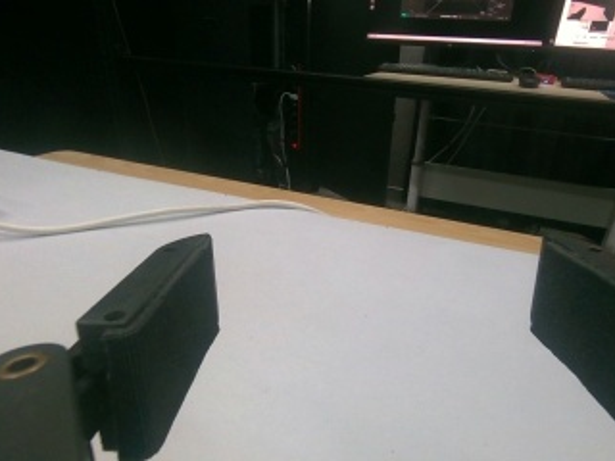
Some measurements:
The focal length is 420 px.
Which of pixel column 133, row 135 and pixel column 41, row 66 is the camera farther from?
pixel column 133, row 135

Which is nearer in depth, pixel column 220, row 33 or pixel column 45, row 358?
pixel column 45, row 358

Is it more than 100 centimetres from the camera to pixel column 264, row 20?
yes

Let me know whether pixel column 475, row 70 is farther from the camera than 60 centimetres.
yes

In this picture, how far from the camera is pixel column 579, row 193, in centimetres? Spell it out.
one hundred fifty-one centimetres

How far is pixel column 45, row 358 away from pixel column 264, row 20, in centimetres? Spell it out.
one hundred eighty-one centimetres

